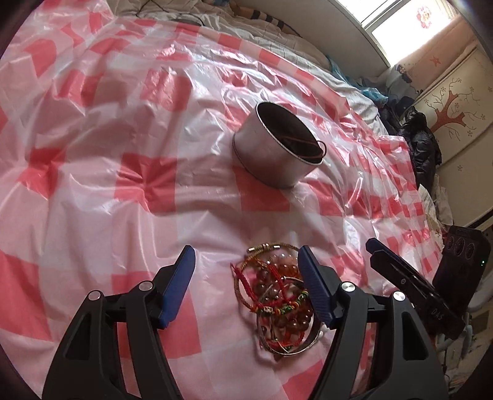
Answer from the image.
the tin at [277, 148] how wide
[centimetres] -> 8.7 cm
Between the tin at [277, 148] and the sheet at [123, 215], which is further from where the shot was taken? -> the tin
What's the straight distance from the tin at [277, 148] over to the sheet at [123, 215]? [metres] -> 0.141 m
